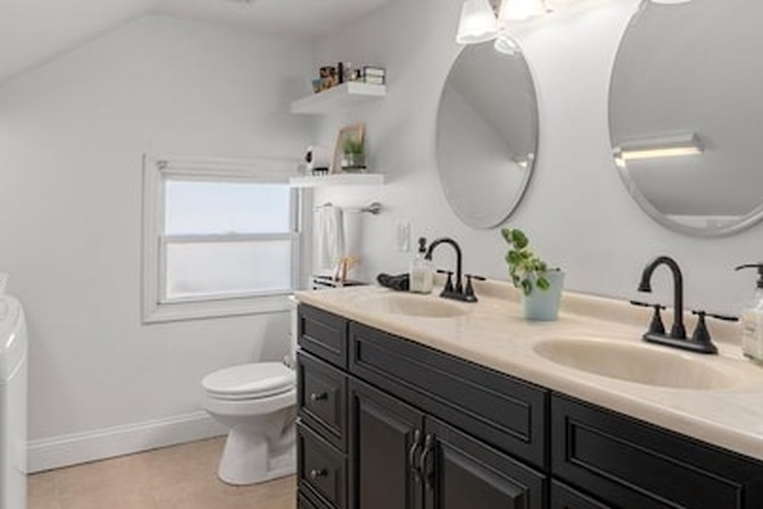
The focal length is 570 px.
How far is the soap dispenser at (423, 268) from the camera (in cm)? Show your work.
Edge pixels: (425, 236), (420, 293)
Physical size ≈ 23.4 cm
Apparent size = √((425 − 420)² + (293 − 236)²) = 57 px
Distance = focal length × physical size / apparent size = 570 × 23.4 / 57 = 234.0 cm
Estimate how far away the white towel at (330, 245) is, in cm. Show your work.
Edge pixels: (329, 203), (330, 276)
Physical size ≈ 41.2 cm
Apparent size = √((330 − 329)² + (276 − 203)²) = 73 px
Distance = focal length × physical size / apparent size = 570 × 41.2 / 73 = 321.7 cm
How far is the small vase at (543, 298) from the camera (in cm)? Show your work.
Edge pixels: (549, 269), (549, 322)
Physical size ≈ 16.6 cm
Apparent size = 322 − 269 = 53 px
Distance = focal length × physical size / apparent size = 570 × 16.6 / 53 = 178.5 cm
